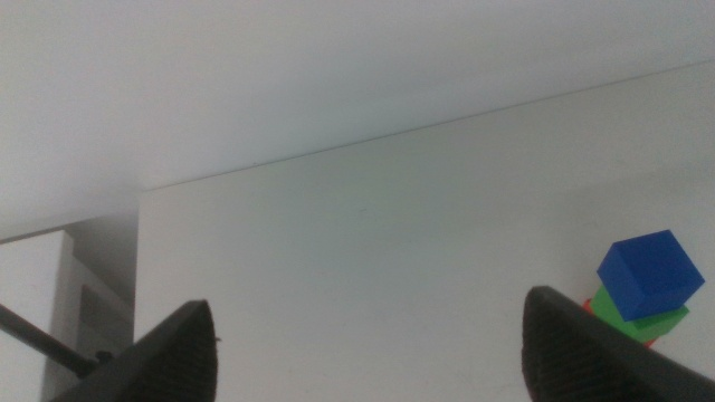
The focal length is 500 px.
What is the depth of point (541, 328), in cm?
10.8
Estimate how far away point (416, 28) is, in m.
0.591
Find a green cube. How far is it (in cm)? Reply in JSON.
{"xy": [651, 327], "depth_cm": 41.6}
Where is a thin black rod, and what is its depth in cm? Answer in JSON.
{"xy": [28, 334], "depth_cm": 50.3}
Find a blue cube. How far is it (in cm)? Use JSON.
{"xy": [651, 278], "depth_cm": 38.1}
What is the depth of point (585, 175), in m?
0.629
